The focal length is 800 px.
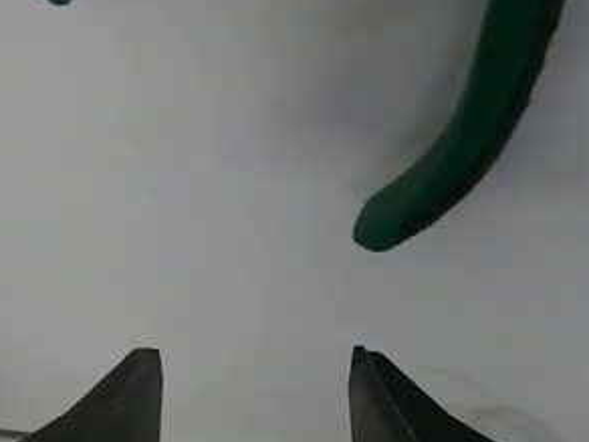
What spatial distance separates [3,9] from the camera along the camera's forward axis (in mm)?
215

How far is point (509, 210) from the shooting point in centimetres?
20.4

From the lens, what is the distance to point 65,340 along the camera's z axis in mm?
357

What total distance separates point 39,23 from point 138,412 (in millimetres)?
136

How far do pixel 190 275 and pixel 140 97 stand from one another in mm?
80

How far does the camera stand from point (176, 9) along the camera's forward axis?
0.635ft

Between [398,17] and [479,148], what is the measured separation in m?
0.03

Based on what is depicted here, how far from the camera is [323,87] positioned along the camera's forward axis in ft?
0.64

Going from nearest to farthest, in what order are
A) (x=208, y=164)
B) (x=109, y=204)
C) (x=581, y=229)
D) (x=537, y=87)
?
1. (x=537, y=87)
2. (x=581, y=229)
3. (x=208, y=164)
4. (x=109, y=204)

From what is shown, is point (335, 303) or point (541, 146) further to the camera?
point (335, 303)

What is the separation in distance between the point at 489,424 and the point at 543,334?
6.2cm

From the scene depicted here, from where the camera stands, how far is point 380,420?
0.346 ft

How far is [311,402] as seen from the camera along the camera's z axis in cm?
31.7

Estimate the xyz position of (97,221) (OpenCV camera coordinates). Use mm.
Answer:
(-69, 0, 275)

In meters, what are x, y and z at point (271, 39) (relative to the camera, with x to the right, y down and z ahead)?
(-0.006, -0.043, 0.190)

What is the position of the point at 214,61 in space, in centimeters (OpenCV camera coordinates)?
(-2.0, -4.0, 20.2)

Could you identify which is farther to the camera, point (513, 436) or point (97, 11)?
point (513, 436)

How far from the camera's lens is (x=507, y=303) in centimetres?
23.1

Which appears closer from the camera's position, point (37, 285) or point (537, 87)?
point (537, 87)

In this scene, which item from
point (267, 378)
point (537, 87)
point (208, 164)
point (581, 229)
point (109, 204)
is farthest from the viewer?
point (267, 378)

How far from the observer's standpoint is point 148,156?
239 mm

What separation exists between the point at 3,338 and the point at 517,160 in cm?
28.2

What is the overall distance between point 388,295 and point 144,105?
94mm
